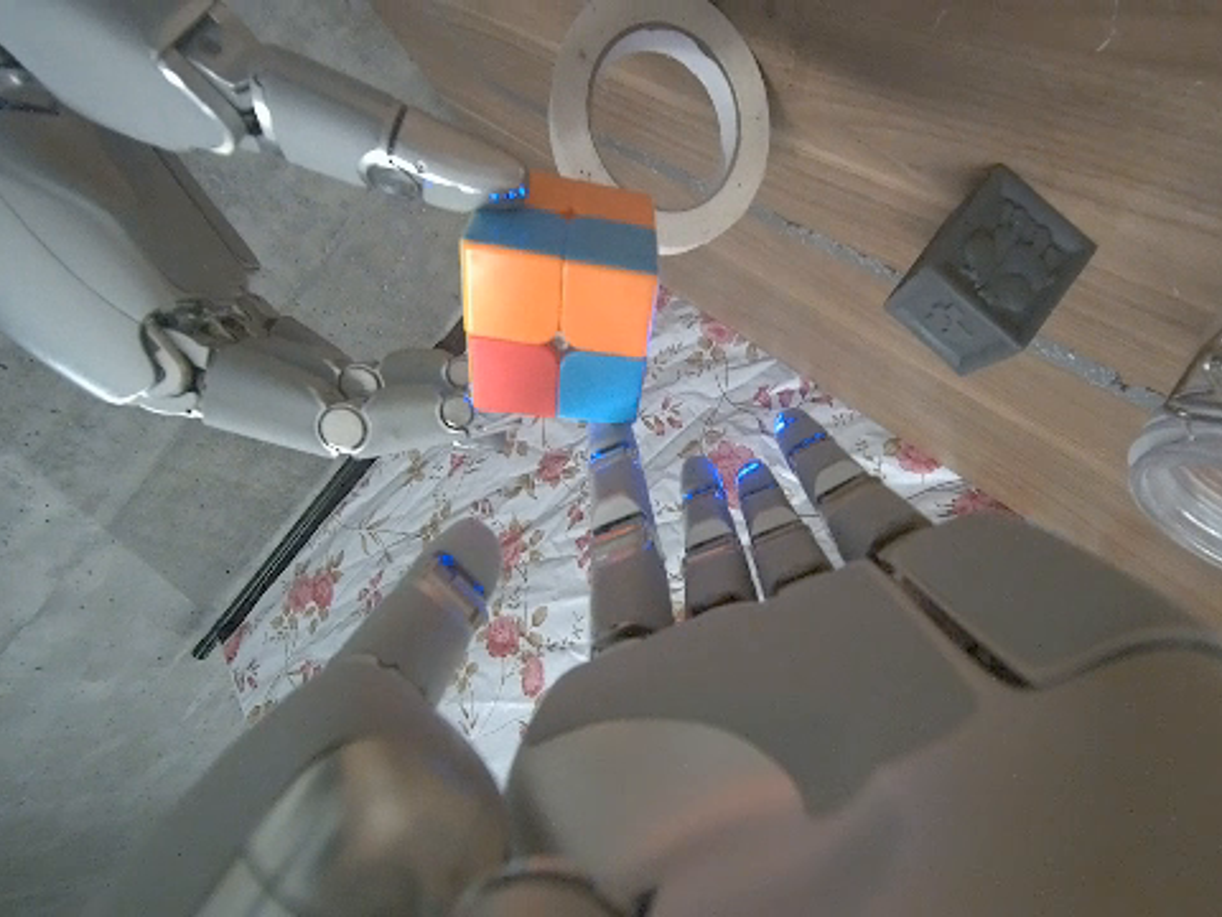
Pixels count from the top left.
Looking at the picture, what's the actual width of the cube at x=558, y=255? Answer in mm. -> 47
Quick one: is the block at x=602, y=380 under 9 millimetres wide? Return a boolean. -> False
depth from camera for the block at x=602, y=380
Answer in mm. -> 162
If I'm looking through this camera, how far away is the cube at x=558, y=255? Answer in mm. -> 142
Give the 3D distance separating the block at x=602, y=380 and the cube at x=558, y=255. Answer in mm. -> 33
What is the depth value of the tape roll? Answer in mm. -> 290
